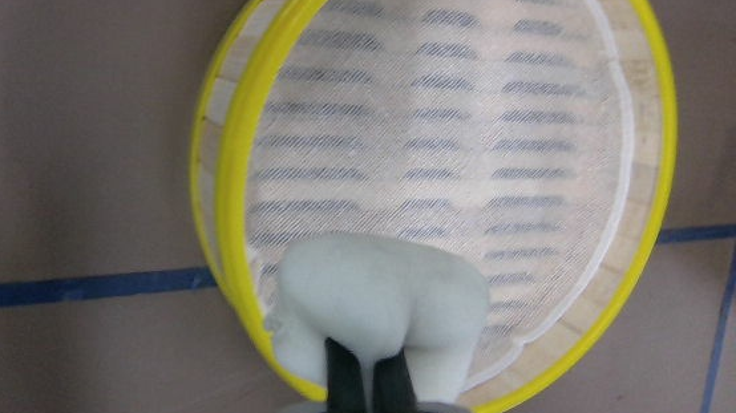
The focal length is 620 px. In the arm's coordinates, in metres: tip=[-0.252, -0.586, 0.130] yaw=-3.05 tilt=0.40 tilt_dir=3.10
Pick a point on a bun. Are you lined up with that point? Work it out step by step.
Bun: pixel (377, 311)
Where the gripper would land: (246, 259)
Gap right in the picture ≈ -0.002 m
Gap up in the picture ≈ 0.023 m, after correcting for the viewing angle (in raw pixels, the point is below the landing spot)
Picture right, in the arm's axes = (cos(yaw), sin(yaw)) = (cos(-3.05), sin(-3.05)) = (-0.996, -0.091)
Picture up, in the arm's axes = (-sin(yaw), cos(yaw)) = (0.091, -0.996)
Move = gap right × picture right + gap up × picture up = -0.002 × (-0.996, -0.091) + 0.023 × (0.091, -0.996) = (0.004, -0.023) m
Target = tip + move = (-0.252, -0.586) + (0.004, -0.023) = (-0.248, -0.609) m
Length of the move = √(0.004² + (-0.023)²) = 0.023 m
Lined up (within 0.02 m)? 0.023 ≥ 0.02, so no
